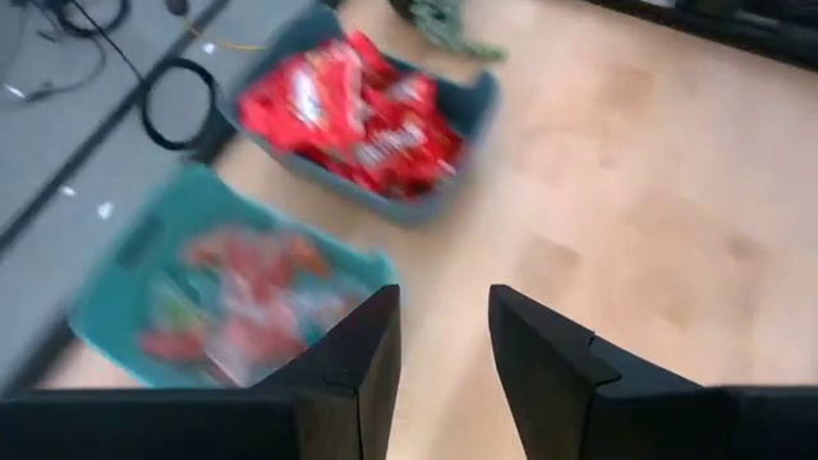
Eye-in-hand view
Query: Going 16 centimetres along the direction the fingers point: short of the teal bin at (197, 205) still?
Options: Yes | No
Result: Yes
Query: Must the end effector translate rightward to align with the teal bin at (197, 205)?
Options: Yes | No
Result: No
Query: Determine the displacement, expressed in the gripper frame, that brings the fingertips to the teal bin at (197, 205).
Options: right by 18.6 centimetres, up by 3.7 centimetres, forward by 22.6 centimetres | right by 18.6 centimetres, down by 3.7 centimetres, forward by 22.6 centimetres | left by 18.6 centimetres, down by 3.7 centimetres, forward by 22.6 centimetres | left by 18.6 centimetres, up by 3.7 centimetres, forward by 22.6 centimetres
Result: left by 18.6 centimetres, down by 3.7 centimetres, forward by 22.6 centimetres
